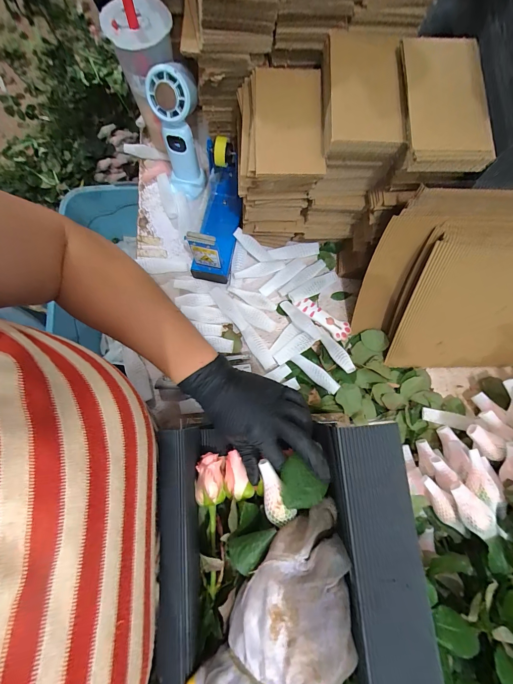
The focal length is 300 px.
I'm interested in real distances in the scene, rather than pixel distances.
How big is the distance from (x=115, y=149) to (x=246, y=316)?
135.6 centimetres

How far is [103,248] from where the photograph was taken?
0.293 m

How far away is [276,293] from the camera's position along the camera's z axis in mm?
527

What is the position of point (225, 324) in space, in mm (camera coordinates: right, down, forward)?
(-52, -30, 508)

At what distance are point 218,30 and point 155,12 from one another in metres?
0.105

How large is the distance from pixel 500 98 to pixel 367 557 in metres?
0.467

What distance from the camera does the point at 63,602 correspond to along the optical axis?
5.84 inches

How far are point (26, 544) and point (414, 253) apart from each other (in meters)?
0.467

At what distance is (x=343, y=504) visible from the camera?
0.911 ft

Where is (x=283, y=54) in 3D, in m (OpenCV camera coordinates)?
(0.033, -0.362, 0.379)

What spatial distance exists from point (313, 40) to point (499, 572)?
671 millimetres

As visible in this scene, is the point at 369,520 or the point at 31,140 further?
the point at 31,140

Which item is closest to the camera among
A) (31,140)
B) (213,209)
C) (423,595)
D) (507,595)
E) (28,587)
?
(28,587)

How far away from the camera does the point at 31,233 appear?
251 millimetres

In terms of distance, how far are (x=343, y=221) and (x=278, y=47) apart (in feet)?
0.754

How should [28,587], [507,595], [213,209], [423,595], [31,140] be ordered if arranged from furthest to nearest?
[31,140] → [213,209] → [507,595] → [423,595] → [28,587]

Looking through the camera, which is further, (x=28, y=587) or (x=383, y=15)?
(x=383, y=15)

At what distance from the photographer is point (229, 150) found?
17.38 inches

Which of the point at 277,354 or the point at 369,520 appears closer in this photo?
the point at 369,520

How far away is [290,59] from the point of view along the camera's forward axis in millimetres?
384

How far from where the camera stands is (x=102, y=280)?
0.941ft

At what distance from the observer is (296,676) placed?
0.749 ft

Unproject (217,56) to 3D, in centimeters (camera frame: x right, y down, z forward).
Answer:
(-4.7, -34.9, 36.7)
